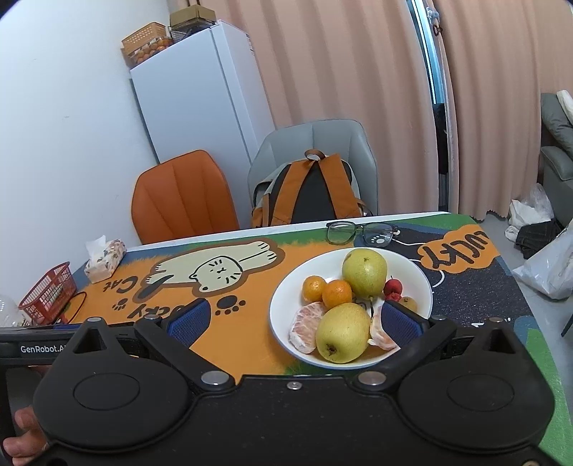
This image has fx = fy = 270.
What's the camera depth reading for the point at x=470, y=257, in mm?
I'd estimate 367 mm.
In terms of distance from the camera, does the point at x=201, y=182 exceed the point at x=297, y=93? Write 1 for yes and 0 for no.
0
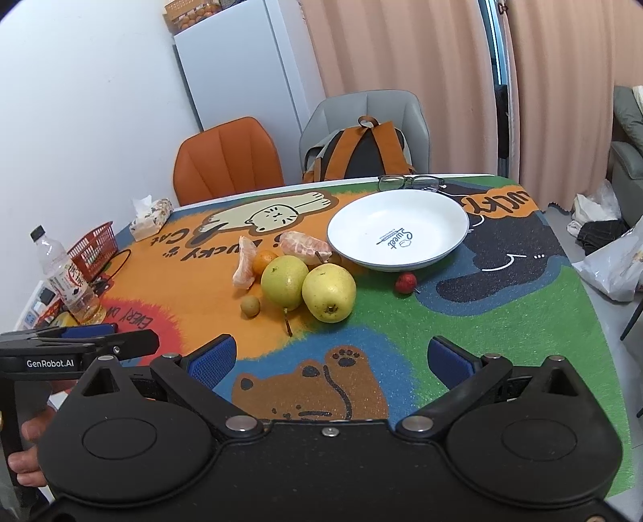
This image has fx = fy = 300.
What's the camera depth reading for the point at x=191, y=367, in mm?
I'd estimate 93 mm.
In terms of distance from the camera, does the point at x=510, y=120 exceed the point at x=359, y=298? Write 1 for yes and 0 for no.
1
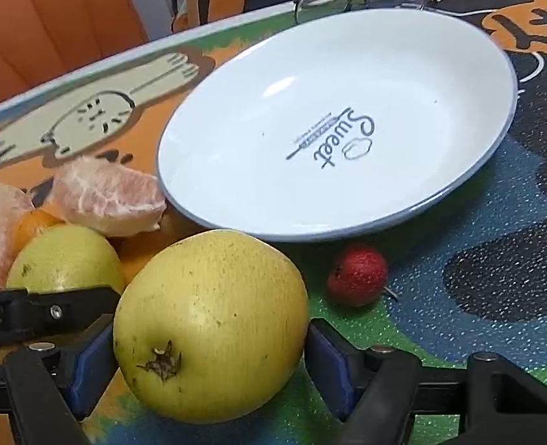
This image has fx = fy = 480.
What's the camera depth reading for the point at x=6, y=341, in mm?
I'd estimate 138 mm.
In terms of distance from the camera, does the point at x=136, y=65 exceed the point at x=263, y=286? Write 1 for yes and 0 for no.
1
